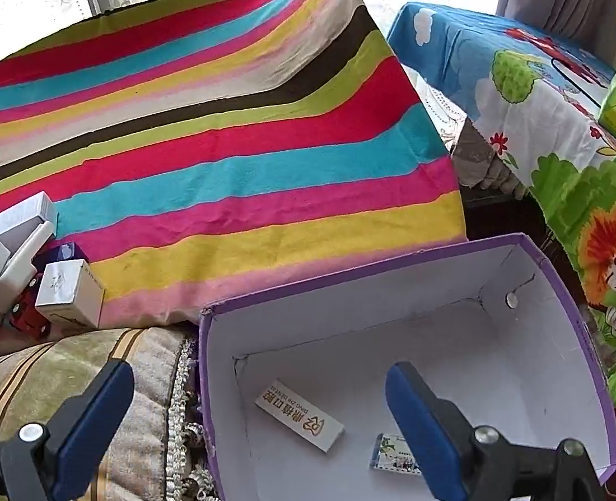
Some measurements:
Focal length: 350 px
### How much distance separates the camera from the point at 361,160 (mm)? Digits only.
356

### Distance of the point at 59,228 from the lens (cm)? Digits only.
29.6

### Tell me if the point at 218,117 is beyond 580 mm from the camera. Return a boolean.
false

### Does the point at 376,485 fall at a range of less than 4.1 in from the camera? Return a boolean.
false

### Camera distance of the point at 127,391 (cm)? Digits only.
9.6

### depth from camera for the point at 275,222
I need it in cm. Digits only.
30.0

